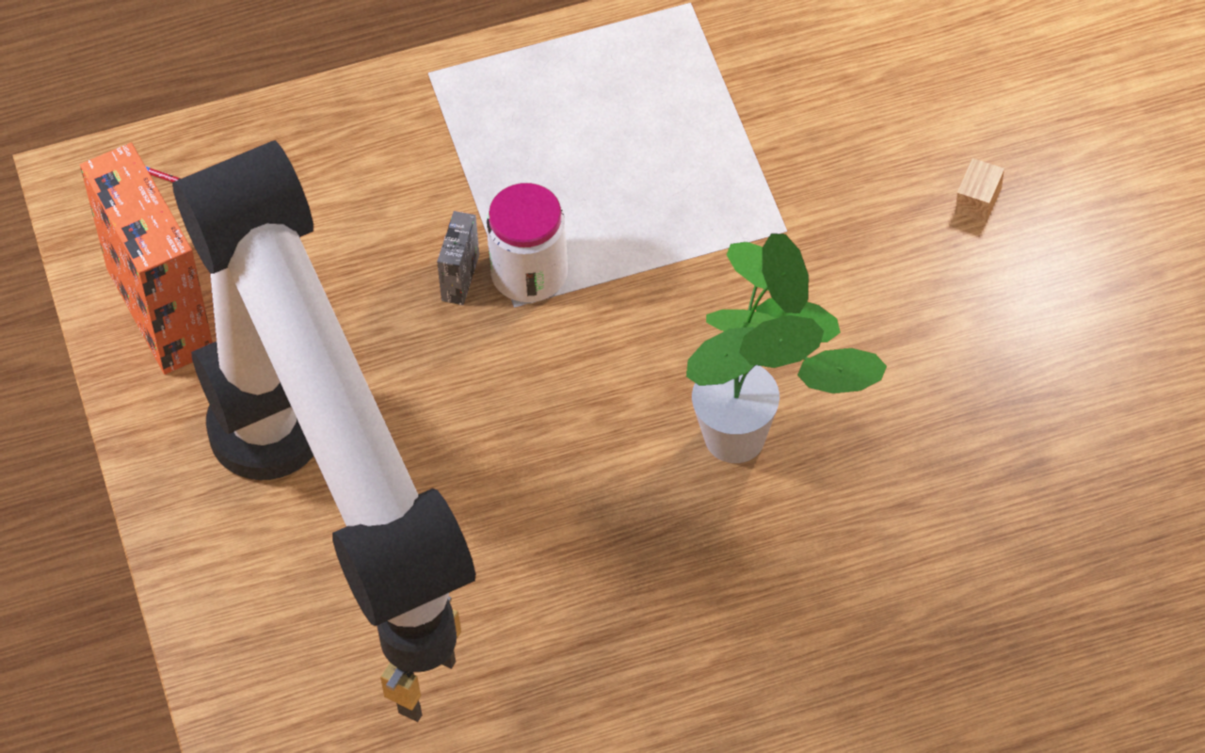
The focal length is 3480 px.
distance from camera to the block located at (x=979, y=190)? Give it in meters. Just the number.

3.97

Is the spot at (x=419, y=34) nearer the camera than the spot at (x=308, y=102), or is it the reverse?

spot at (x=308, y=102)

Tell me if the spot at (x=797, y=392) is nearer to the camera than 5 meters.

Yes.

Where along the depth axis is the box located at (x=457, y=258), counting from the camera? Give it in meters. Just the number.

3.89

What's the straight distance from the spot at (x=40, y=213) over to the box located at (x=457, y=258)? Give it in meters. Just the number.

0.52

